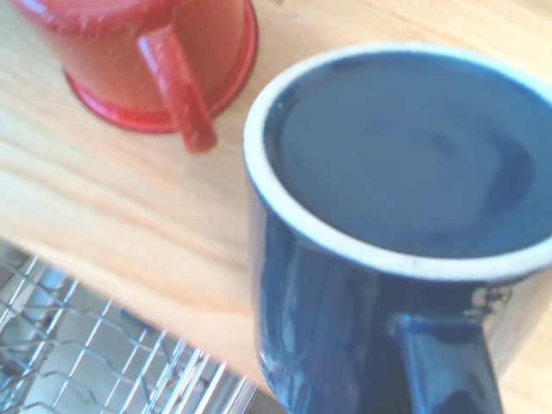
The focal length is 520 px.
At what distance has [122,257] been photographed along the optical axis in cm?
22.0

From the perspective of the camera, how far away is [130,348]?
19.20 inches

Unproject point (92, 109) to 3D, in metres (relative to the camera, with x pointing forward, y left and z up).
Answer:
(0.230, 0.084, 0.044)

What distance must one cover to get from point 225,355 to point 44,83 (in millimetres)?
146

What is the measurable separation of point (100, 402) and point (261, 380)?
0.335 meters

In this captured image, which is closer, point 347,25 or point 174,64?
point 174,64

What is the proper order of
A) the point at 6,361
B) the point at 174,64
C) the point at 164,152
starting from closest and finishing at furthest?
the point at 174,64
the point at 164,152
the point at 6,361

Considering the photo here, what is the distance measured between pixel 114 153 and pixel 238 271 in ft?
0.251

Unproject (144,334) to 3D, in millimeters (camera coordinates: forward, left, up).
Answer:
(482, 129, -115)

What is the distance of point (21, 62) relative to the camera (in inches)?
9.39

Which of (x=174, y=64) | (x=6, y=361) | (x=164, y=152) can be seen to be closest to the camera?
(x=174, y=64)

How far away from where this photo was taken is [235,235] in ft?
0.727

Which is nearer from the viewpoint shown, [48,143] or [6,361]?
[48,143]

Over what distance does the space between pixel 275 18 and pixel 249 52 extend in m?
0.024

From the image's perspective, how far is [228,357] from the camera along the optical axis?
21.2cm

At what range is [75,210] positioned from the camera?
22.5cm

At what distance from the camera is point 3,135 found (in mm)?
232

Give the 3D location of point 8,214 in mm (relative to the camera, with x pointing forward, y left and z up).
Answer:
(225, 119, -2)

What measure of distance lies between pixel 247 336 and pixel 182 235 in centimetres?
5.1

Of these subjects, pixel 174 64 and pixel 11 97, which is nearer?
pixel 174 64

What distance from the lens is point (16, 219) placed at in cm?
22.4

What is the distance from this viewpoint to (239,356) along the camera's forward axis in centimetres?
21.1
